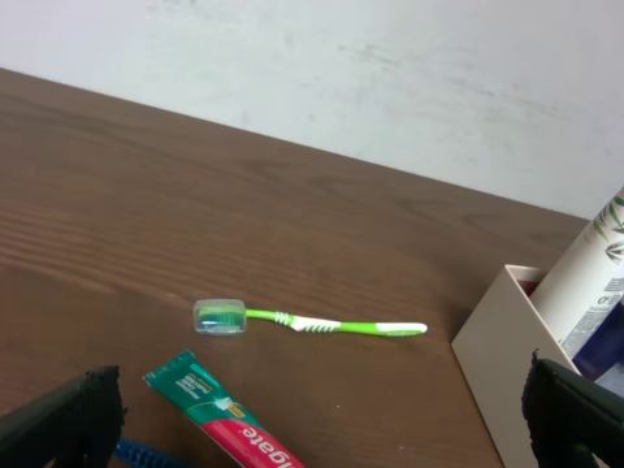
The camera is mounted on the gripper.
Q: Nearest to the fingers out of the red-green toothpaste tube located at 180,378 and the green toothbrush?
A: The red-green toothpaste tube — that one's closer.
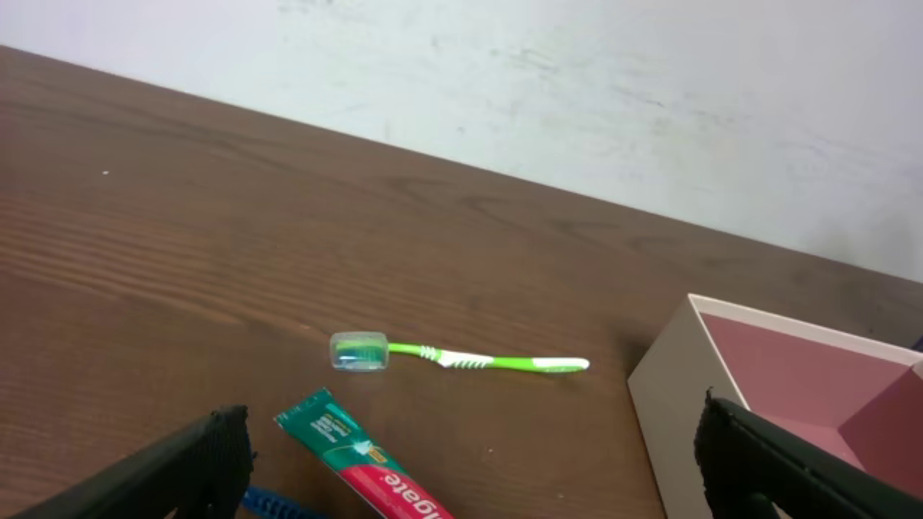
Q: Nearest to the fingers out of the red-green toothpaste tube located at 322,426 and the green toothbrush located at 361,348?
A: The red-green toothpaste tube — that one's closer.
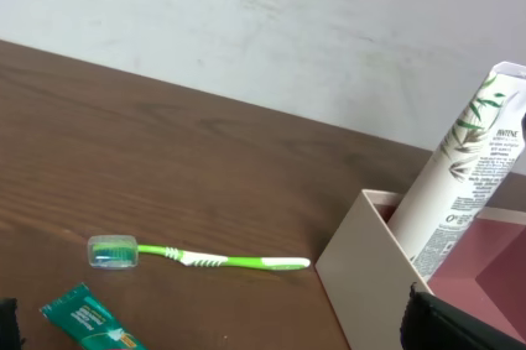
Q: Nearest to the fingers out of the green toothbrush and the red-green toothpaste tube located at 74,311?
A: The red-green toothpaste tube — that one's closer.
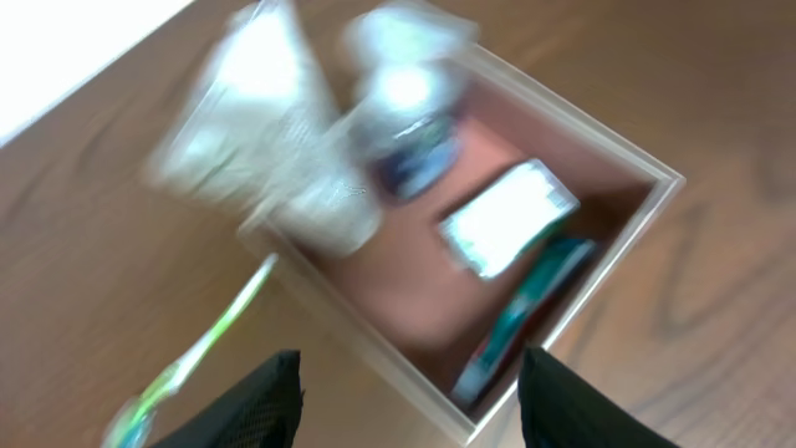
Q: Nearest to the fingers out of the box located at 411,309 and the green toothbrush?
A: The box — that one's closer.
